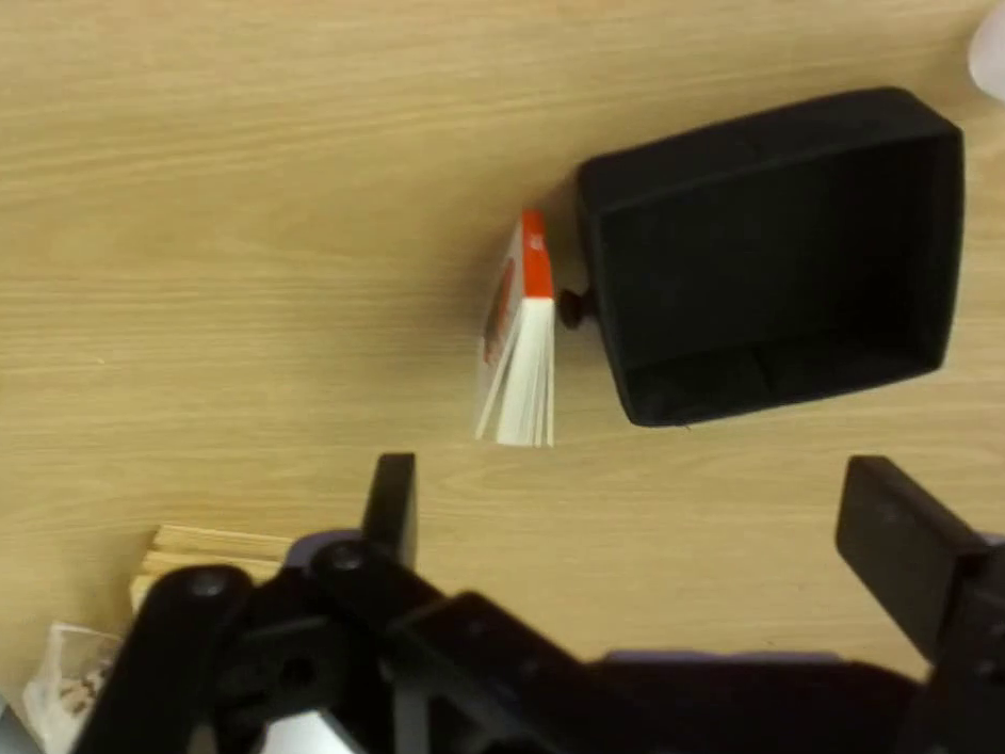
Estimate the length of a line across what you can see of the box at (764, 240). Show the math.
Real size: about 15.2 cm
Opposite edges: (737, 119), (800, 402)
Apparent size = sqrt((800 - 737)^2 + (402 - 119)^2) = 290 px
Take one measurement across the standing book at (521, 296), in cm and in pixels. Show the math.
Real size: about 12.9 cm
Opposite edges: (513, 446), (527, 210)
Apparent size = sqrt((527 - 513)^2 + (446 - 210)^2) = 236 px
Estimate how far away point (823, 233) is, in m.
0.431
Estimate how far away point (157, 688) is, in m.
0.088
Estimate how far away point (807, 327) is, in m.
0.463
